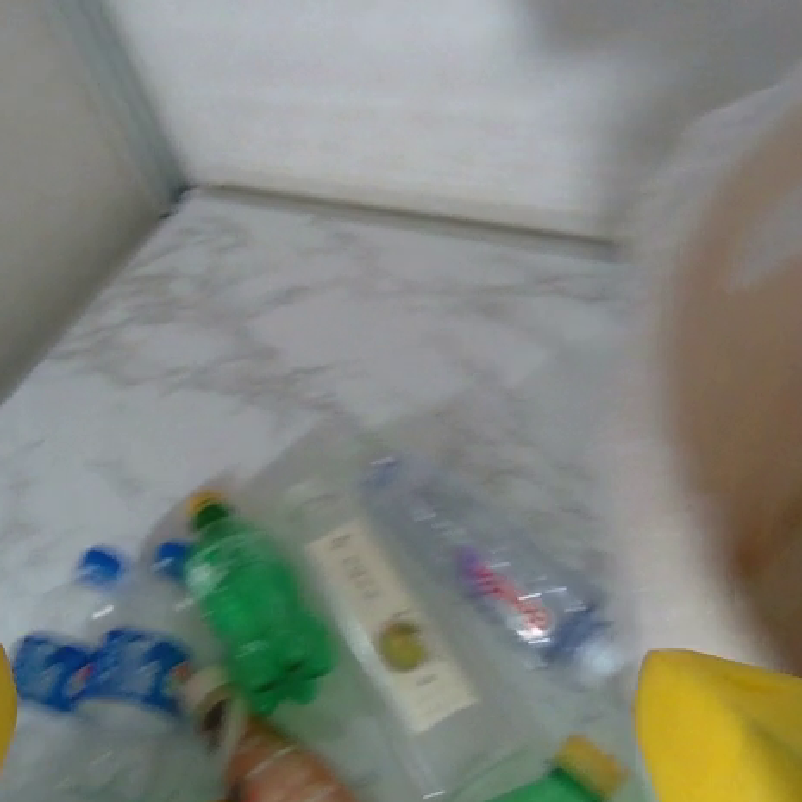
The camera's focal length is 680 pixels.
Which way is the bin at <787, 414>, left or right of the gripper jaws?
It's right for the bin at <787, 414>.
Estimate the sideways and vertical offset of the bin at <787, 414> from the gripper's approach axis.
The gripper should go 6.8 inches to the right and 1.3 inches down.
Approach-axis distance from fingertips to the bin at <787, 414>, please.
Around 6.4 inches to go.
